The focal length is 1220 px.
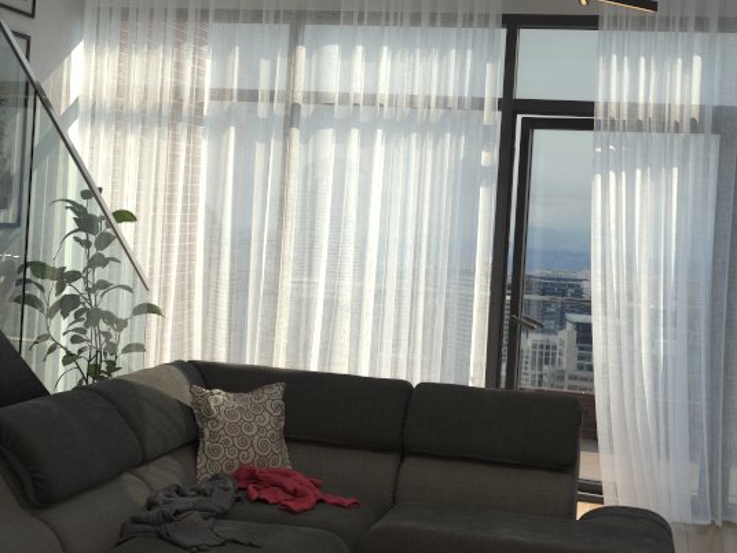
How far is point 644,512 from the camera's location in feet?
14.7

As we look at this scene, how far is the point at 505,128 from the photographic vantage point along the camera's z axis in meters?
6.37

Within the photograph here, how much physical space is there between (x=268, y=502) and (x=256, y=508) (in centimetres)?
8

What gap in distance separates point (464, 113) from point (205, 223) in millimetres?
1494

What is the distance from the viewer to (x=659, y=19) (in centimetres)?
593

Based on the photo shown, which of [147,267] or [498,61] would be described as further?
[147,267]

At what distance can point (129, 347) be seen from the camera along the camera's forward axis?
16.2 ft

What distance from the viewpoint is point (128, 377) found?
4.42m

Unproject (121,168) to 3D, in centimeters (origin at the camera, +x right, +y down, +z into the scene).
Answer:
(-134, -59, 657)

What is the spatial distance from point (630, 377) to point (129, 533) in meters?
2.93

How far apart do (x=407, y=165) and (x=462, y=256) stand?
58 cm

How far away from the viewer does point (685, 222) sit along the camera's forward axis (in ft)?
19.4

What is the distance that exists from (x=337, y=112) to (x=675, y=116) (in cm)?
170

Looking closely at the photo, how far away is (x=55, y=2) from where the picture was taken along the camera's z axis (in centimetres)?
644

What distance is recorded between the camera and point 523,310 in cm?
664

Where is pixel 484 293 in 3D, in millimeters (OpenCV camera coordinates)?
(584, 85, 6183)

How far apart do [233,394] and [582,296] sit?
2.50 m

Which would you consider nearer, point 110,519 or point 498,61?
point 110,519

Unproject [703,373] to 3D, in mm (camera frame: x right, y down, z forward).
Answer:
(1604, 462, 5934)

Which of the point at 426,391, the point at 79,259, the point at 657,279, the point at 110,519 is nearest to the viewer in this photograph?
the point at 110,519

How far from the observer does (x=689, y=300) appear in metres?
6.02

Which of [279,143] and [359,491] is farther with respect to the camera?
[279,143]

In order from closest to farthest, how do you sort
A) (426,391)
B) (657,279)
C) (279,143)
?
1. (426,391)
2. (657,279)
3. (279,143)
